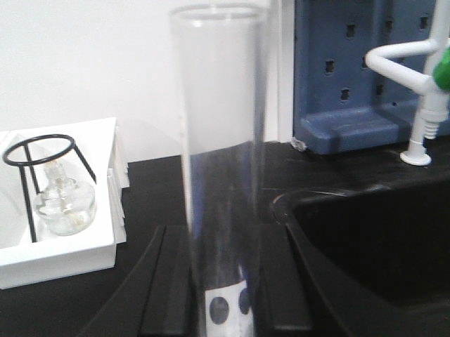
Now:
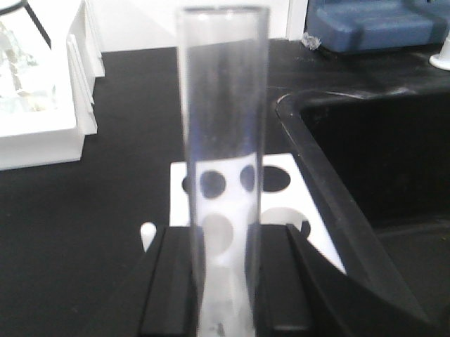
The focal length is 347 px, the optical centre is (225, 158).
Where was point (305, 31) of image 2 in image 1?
[293, 136]
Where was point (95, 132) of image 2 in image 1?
[125, 240]
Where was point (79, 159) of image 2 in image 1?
[113, 266]
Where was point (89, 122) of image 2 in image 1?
[121, 233]
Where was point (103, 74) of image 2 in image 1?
[128, 185]
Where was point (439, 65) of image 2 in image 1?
[408, 161]
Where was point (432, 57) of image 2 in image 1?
[401, 154]
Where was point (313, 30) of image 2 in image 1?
[299, 135]
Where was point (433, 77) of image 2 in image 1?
[404, 172]
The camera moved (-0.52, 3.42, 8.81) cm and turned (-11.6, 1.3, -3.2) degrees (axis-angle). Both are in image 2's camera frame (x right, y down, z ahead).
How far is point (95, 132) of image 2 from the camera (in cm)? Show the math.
Match in image 1: (125, 240)
Lens distortion: small
Corrected for the turn = (125, 240) rotated by (11.6, -1.3, 3.2) degrees = (117, 163)
Disparity in y = 163 - 132 = 31 px
Pixels from centre = 163 - 158 = 5 px
Depth = (focal length * move down - pixels from centre * move ahead) / disparity = (347 * 3.42 - 5 * 8.81) / 31 = (1186.74 - 44.05) / 31 = 1142.69 / 31 = 36.9 cm
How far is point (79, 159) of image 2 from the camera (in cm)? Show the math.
Match in image 1: (113, 266)
Lens distortion: small
Corrected for the turn = (113, 266) rotated by (11.6, -1.3, 3.2) degrees = (105, 187)
Disparity in y = 187 - 159 = 28 px
Pixels from centre = 187 - 158 = 29 px
Depth = (focal length * move down - pixels from centre * move ahead) / disparity = (347 * 3.42 - 29 * 8.81) / 28 = (1186.74 - 255.49) / 28 = 931.25 / 28 = 33.3 cm
